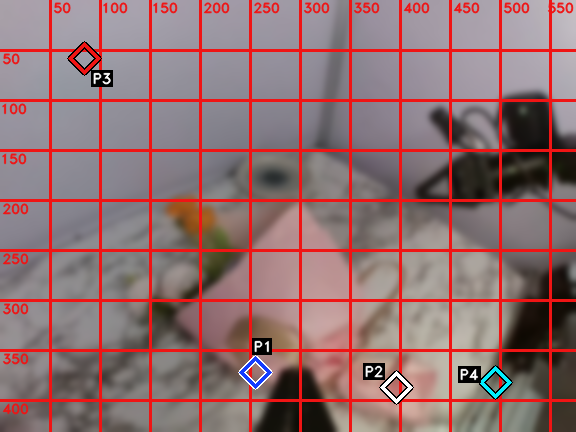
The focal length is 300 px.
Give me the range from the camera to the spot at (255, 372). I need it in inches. 13.8 inches
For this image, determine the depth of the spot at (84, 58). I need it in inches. 15.5 inches
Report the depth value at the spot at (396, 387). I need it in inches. 12.9 inches
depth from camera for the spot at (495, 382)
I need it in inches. 14.8 inches
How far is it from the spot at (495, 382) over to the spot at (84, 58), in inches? 35.0 inches
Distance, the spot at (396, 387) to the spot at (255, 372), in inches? 7.1 inches
